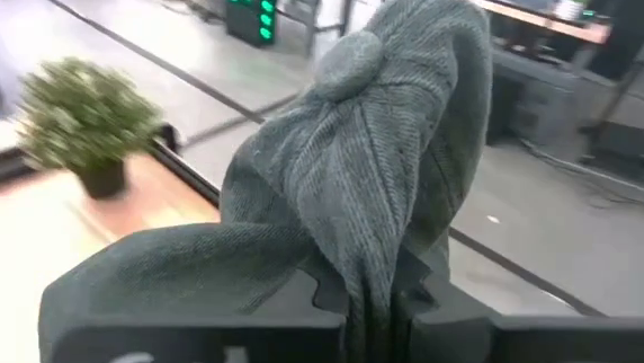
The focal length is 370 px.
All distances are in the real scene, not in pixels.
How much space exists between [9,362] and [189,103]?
226.1cm

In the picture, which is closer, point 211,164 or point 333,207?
point 333,207

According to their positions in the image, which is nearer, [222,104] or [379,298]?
[379,298]

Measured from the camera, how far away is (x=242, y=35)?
334.8 centimetres

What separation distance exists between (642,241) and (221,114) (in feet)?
8.888

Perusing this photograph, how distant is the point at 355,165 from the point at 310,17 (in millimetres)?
3348

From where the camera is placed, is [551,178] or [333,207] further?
[551,178]

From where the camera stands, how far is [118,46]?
2.927 meters

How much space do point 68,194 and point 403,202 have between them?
0.673 metres

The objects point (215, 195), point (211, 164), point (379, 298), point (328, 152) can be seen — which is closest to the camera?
point (379, 298)

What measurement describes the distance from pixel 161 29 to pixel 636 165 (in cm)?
401.8

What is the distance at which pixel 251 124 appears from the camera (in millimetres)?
2382

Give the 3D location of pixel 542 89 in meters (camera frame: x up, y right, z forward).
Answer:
(0.678, 1.626, 2.691)

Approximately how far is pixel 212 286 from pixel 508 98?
117.26 inches

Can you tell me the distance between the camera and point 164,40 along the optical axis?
3176 mm

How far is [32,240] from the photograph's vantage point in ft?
1.710

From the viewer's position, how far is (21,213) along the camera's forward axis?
1.813ft

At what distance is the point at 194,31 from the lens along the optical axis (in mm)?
3418

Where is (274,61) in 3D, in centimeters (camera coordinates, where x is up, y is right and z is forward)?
(104.8, -41.9, 319.8)

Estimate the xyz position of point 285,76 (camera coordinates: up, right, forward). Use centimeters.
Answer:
(86.3, -30.1, 300.3)

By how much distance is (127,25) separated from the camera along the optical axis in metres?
3.275

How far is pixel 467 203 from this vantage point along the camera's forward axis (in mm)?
2161

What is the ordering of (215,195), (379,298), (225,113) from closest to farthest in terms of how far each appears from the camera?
(379,298) < (215,195) < (225,113)
